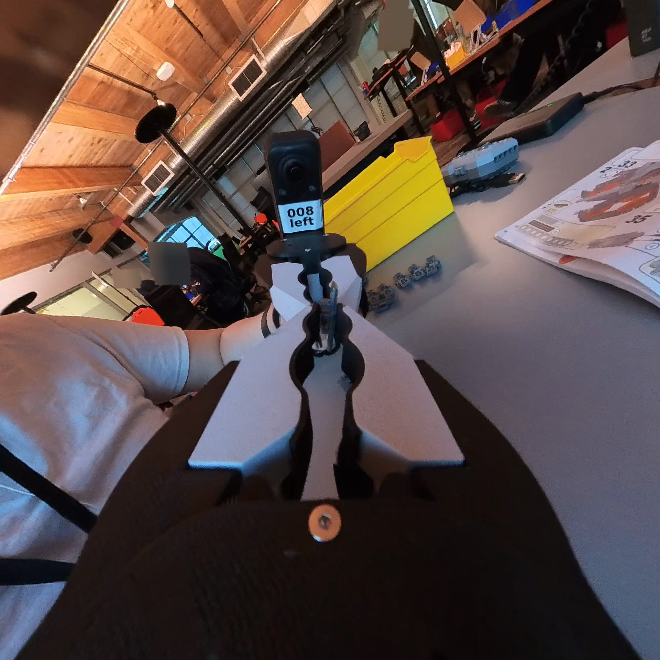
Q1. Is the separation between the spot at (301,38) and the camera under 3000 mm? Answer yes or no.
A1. No

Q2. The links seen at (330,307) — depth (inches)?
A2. 5.5

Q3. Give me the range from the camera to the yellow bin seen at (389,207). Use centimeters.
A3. 38.5

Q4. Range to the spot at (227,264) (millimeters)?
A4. 3250

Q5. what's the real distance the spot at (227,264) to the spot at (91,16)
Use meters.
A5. 2.186

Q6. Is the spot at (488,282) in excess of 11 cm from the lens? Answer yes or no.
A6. Yes

